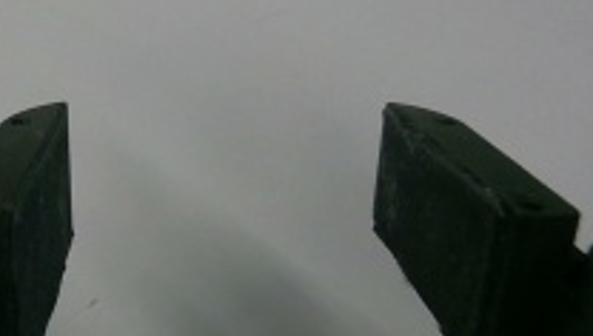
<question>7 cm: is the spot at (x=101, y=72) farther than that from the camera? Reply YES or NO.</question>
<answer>YES</answer>
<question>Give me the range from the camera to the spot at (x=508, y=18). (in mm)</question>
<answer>169 mm</answer>
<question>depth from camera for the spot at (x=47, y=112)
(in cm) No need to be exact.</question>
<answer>9 cm</answer>
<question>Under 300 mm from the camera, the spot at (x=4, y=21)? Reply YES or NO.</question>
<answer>YES</answer>
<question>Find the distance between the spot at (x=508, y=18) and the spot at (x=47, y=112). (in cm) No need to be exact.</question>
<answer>12 cm</answer>
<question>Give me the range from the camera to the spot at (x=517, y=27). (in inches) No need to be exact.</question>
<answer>7 in</answer>
